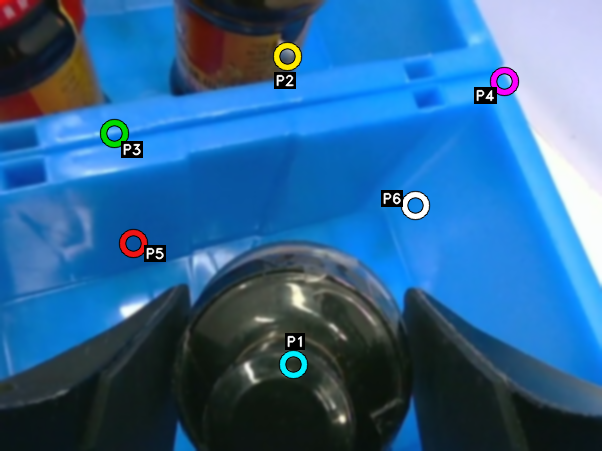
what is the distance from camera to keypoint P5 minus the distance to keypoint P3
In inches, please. 2.4
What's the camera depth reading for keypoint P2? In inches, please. 8.1
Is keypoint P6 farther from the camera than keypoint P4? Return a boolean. True
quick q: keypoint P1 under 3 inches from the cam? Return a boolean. False
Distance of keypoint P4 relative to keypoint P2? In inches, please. 3.4
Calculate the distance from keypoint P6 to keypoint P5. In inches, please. 5.3
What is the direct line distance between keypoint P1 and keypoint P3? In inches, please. 3.7
